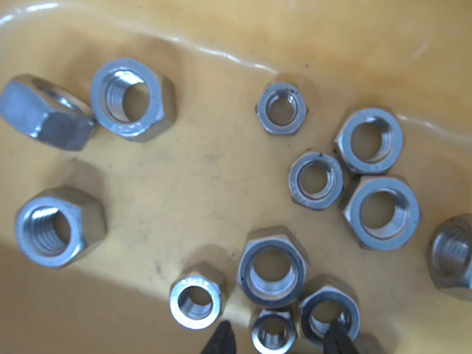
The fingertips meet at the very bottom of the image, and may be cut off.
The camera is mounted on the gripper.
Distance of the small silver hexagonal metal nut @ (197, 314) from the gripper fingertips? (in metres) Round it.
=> Approximately 0.03 m
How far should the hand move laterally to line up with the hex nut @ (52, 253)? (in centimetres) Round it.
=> 8 cm to the left
